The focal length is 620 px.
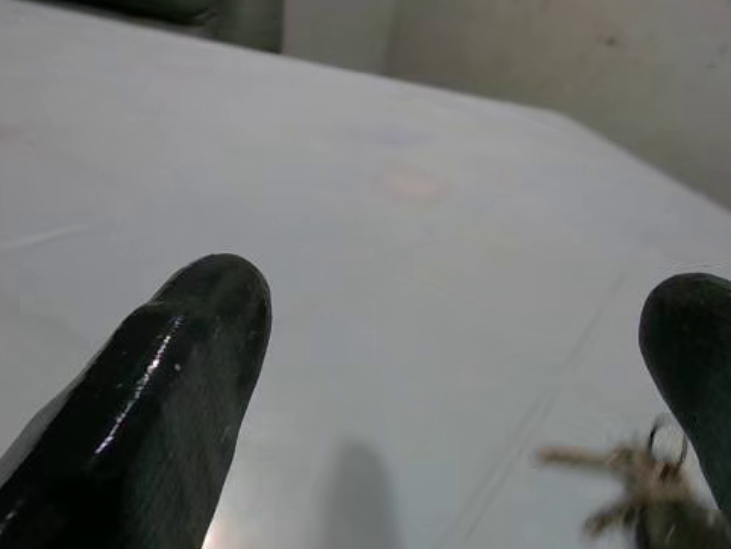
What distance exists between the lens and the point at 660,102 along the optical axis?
859mm

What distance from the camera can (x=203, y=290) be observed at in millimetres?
87

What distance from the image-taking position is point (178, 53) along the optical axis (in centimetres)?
64.7

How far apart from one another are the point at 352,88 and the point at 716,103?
511mm

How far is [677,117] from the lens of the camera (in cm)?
83.9

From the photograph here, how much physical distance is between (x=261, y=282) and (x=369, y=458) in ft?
0.401

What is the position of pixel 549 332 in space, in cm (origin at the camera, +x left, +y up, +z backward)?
(-9.4, -2.9, -30.8)

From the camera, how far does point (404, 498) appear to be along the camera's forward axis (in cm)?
19.5

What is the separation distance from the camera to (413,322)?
28.9 cm

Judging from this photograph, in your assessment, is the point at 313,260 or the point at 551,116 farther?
the point at 551,116

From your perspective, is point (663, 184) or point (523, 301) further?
point (663, 184)

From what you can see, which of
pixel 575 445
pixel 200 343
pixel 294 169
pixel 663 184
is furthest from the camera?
pixel 663 184

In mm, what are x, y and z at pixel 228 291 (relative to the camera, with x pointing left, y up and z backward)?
(19, -2, -90)

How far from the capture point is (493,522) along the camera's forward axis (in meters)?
0.194

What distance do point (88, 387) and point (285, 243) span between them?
26.3 cm

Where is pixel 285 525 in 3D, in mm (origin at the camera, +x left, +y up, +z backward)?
(22, -70, -178)

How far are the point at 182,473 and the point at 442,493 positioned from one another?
14.4cm

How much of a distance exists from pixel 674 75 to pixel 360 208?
0.683 metres

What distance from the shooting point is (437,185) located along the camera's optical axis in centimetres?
47.1

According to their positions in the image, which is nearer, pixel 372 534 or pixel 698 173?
pixel 372 534

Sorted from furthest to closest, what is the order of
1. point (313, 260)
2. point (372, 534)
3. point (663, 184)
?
point (663, 184), point (313, 260), point (372, 534)

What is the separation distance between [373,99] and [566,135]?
27.3cm

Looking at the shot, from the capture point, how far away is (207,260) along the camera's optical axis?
10.1cm
